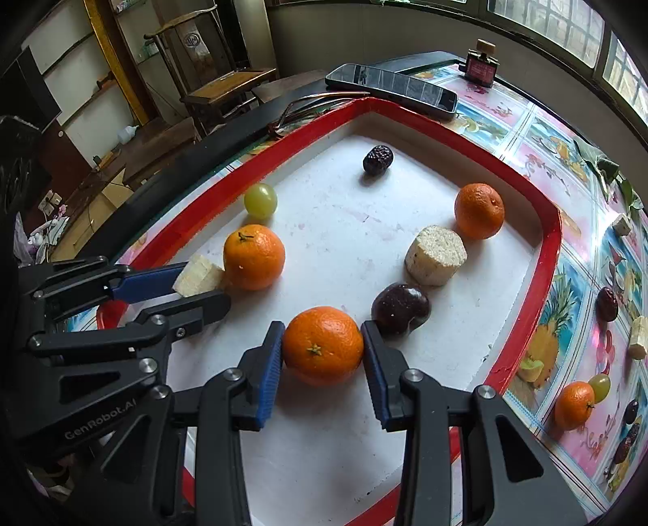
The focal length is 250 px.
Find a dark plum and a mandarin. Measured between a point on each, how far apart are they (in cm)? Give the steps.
Dark plum: at (400, 308), depth ~ 11.0 cm
Mandarin: at (323, 345), depth ~ 9.5 cm
Offset in the image plane ~ 3.8 cm
Depth offset = 11.0 - 9.5 = 1.5 cm
Total distance = sqrt(offset in the image plane**2 + depth offset**2) = sqrt(3.8**2 + 1.5**2) = 4.1 cm
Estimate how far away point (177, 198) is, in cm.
19.8
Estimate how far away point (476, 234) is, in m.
0.132
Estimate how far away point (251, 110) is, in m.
0.247
